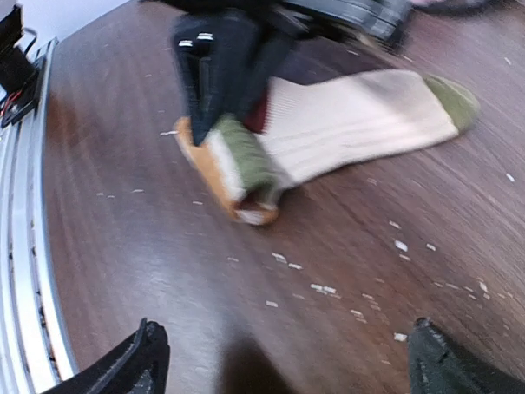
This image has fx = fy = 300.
[INFO] gripper-frame offset to the sock at <332, 124>: right: 30 mm; up: 48 mm; forward: 119 mm
